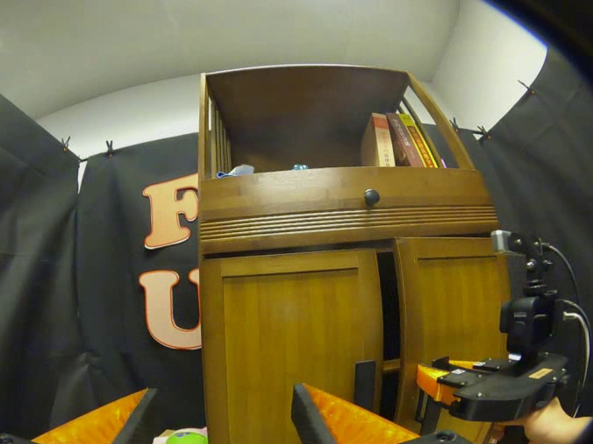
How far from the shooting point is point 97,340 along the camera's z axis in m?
0.715

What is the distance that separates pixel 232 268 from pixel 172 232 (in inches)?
25.65

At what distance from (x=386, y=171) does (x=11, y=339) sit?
104.2 centimetres

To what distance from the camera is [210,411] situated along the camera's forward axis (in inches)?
12.94

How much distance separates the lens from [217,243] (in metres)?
0.434

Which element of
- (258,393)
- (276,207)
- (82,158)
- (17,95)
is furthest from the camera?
(17,95)

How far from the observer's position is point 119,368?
2.318ft

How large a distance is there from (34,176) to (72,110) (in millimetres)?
1915

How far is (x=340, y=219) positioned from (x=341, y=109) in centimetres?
58.2

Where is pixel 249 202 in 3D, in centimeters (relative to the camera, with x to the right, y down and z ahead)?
(-7.8, -3.7, 46.9)

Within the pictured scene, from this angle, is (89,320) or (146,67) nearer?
(89,320)

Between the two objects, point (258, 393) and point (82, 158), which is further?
point (82, 158)

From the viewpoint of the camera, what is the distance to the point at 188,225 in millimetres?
983

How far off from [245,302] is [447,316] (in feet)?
1.213

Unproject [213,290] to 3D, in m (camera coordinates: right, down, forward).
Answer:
(-0.125, 0.119, 0.403)

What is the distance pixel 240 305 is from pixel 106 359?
2.447 ft

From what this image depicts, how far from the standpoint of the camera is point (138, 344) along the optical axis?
768 millimetres

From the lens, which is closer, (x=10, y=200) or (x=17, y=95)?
(x=10, y=200)

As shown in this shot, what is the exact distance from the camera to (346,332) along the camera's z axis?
1.310 feet

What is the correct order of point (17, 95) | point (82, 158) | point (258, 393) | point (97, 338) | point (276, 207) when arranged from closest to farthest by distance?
point (258, 393) < point (276, 207) < point (97, 338) < point (82, 158) < point (17, 95)

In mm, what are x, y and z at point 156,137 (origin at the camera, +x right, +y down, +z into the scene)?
(-666, -517, 1237)

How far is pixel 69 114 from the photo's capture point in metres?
1.841

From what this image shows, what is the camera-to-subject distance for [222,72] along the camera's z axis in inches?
27.05
